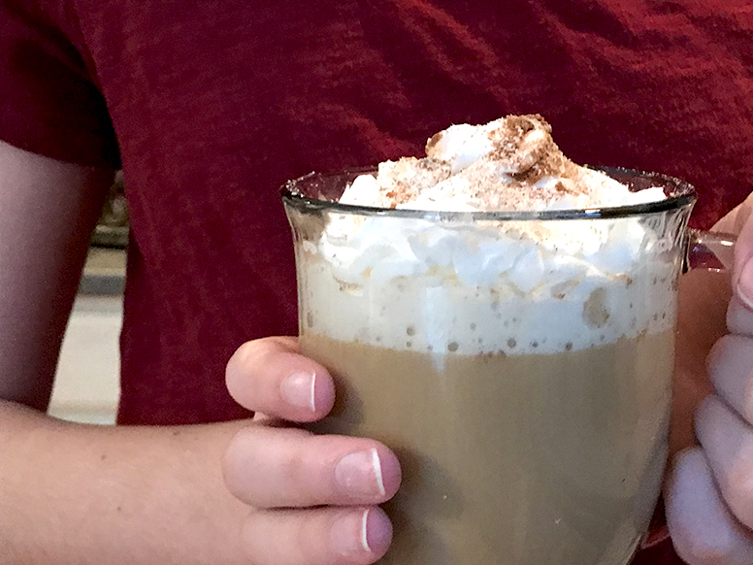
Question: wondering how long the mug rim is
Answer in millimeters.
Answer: roughly 84 millimeters

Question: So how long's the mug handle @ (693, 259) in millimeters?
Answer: roughly 75 millimeters

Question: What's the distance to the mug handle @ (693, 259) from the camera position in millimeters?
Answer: roughly 304 millimeters

